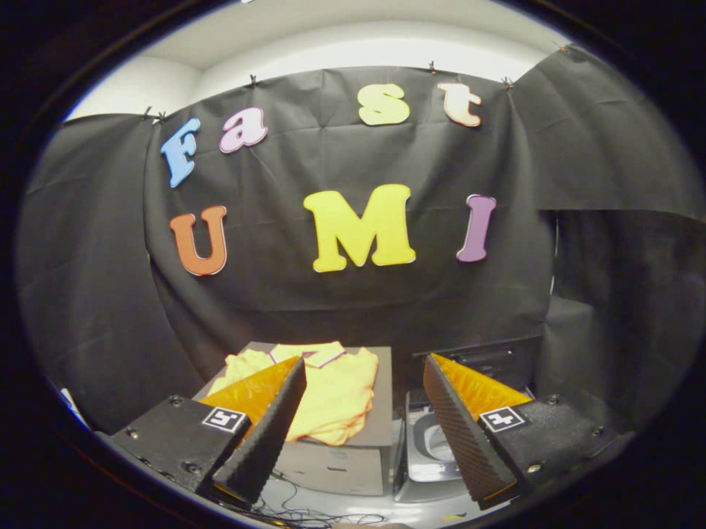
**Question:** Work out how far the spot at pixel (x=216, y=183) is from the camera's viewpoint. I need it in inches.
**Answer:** Approximately 30.1in.

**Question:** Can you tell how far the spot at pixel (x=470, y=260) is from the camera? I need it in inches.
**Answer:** It's about 32.9in away.

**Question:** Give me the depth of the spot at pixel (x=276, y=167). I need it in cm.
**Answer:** Somewhere near 75.1cm.

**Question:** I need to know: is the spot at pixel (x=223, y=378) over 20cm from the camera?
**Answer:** Yes

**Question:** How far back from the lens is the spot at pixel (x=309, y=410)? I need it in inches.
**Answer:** Its depth is about 11.8in.

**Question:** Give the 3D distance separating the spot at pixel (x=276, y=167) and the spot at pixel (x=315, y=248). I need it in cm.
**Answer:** Roughly 37.0cm.

